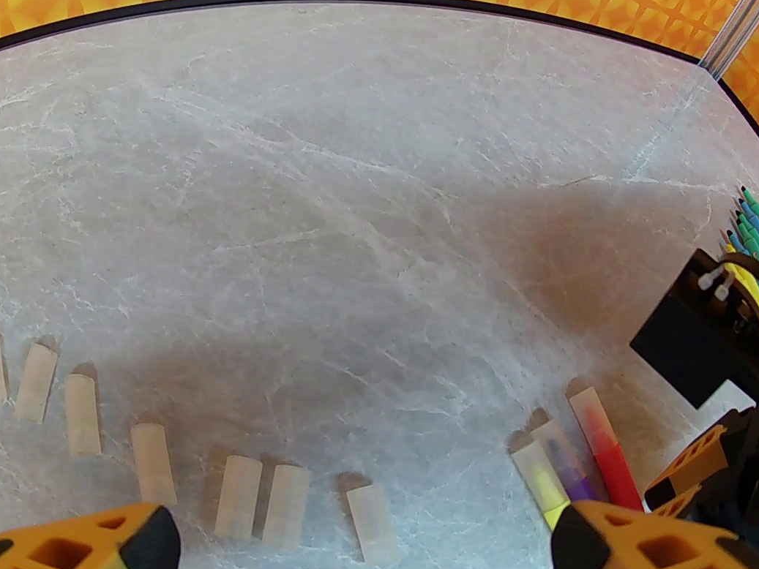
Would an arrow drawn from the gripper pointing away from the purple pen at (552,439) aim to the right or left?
Left.
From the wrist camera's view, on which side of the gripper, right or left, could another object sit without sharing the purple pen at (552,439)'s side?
Left.
